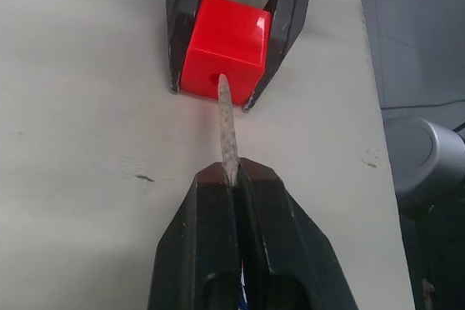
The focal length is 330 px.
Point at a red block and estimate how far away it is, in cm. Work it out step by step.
Location: (228, 43)
Endpoints: (190, 41), (264, 61)
Span in the image = sqrt((264 - 190)^2 + (61 - 41)^2) = 77 px
True span: about 3.0 cm
Distance = focal length * true span / span in the image = 330 * 3.0 / 77 = 12.9 cm
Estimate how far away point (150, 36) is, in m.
0.156
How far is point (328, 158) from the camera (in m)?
0.146
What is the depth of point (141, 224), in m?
0.113
